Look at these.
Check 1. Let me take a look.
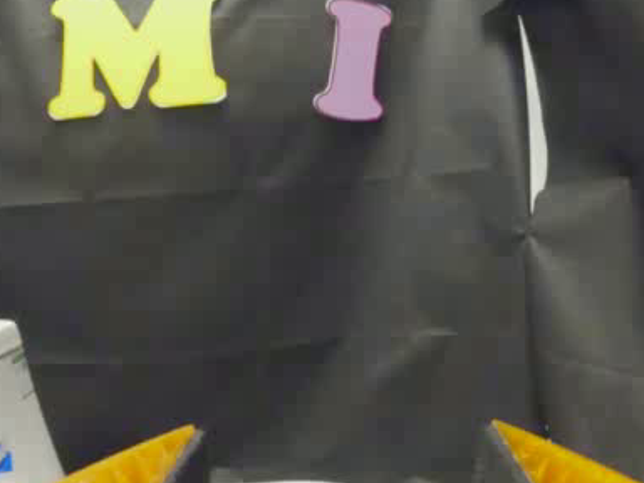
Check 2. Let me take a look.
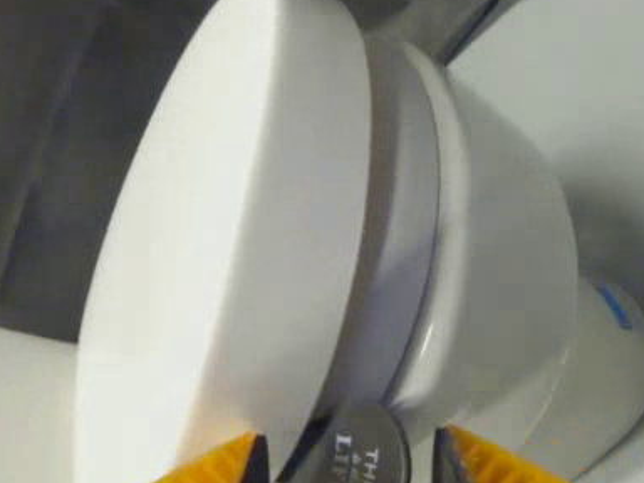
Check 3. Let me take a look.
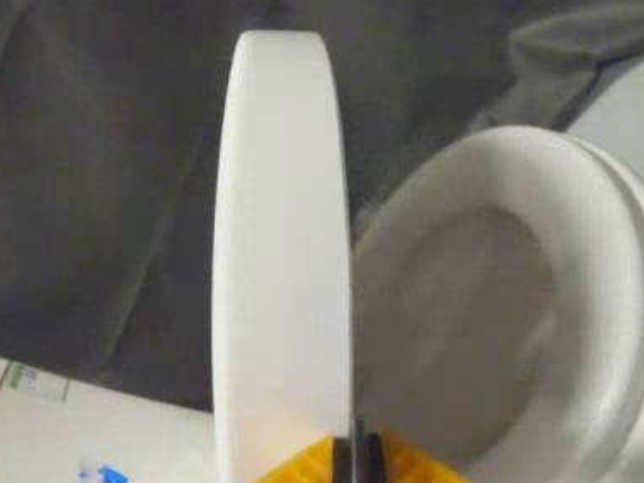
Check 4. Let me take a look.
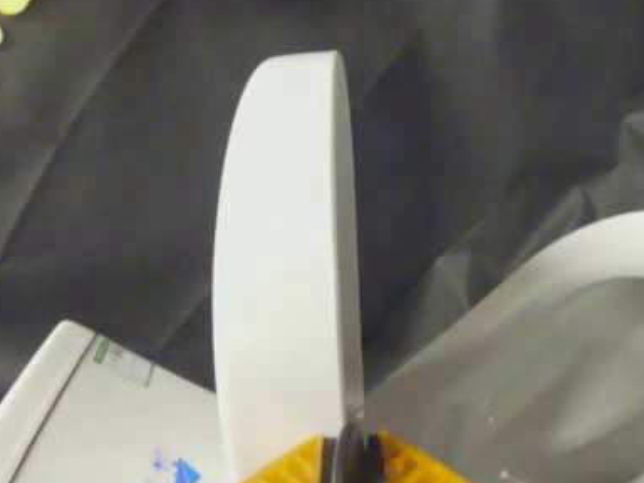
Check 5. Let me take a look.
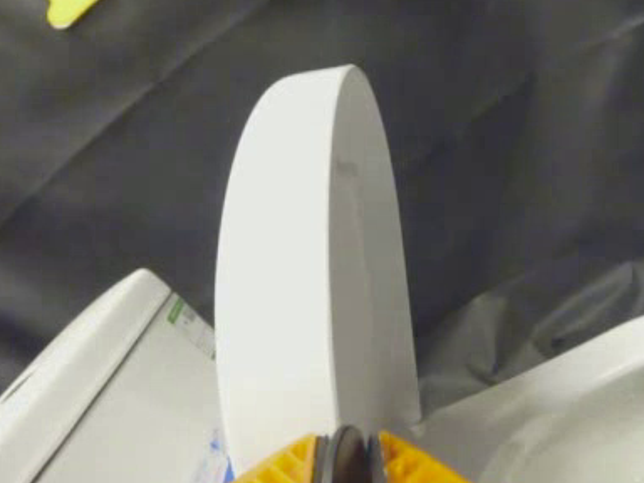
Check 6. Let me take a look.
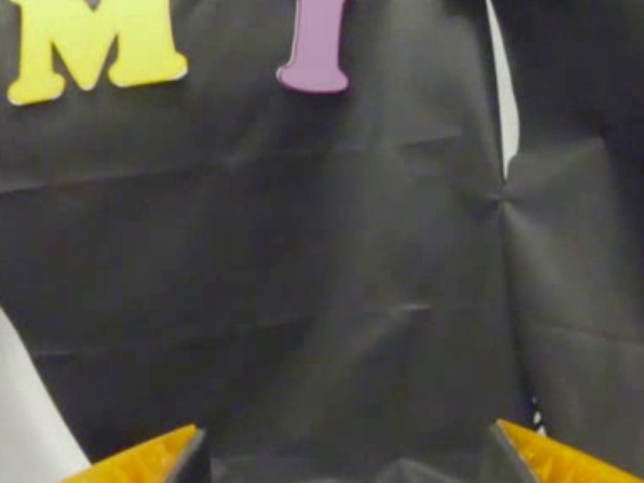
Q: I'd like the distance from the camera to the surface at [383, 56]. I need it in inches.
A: 44.4 in
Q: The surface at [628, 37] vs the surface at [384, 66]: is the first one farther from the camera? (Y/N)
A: N
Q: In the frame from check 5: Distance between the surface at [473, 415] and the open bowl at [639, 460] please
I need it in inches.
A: 6.7 in
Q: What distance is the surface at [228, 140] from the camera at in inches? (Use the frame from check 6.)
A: 43.7 in
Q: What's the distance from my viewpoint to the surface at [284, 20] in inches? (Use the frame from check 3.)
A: 33.8 in
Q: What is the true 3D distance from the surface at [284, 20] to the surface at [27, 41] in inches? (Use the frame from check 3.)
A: 17.9 in
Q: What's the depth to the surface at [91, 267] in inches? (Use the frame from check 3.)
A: 38.7 in
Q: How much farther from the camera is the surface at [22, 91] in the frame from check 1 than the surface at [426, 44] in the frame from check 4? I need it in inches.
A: 6.6 in
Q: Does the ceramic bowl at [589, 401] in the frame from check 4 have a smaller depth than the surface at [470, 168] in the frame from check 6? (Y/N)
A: Y
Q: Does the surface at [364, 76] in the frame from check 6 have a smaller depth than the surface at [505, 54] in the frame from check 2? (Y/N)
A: N
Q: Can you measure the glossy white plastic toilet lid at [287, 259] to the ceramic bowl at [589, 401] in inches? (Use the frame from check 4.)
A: 14.2 in
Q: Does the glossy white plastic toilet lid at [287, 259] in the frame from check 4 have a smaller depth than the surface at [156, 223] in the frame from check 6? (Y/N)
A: Y
